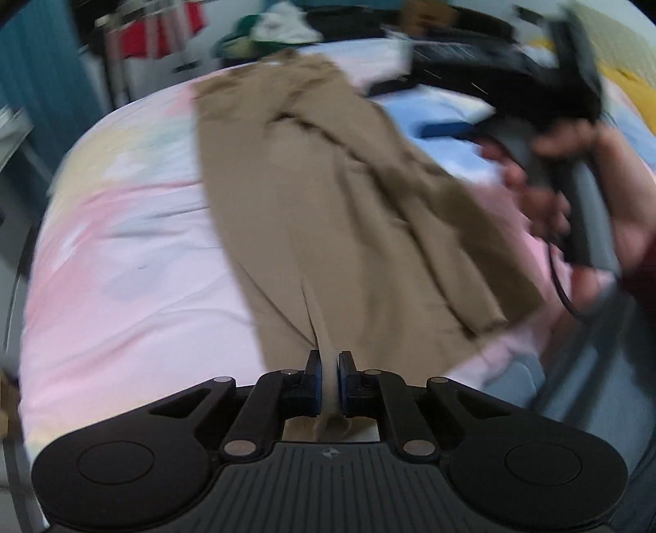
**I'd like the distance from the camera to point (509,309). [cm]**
24.4

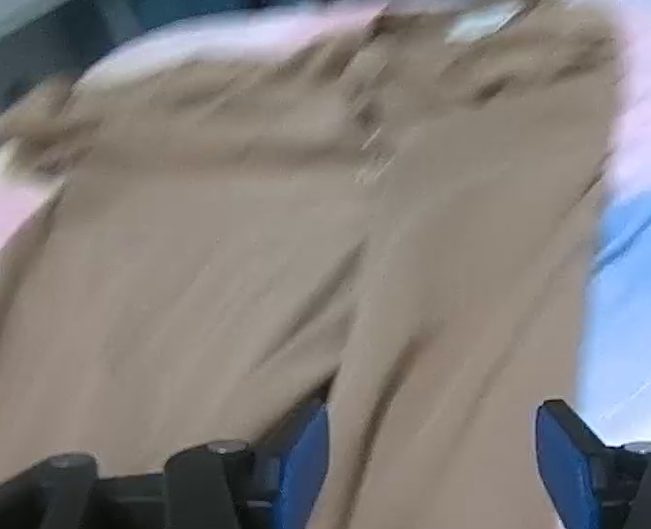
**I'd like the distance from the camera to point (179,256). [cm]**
41.8

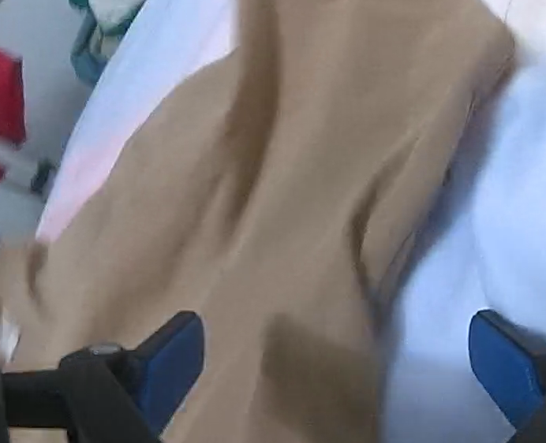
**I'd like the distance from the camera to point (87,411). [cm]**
7.7

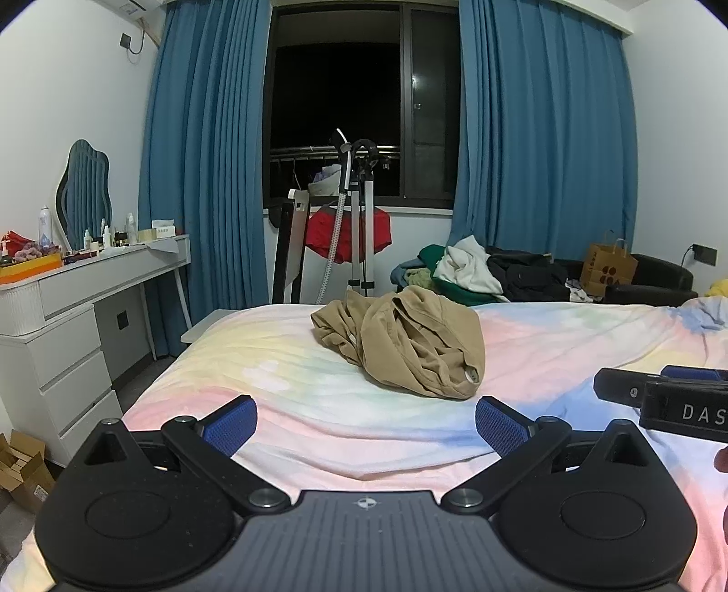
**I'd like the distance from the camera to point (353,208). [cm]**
136.3

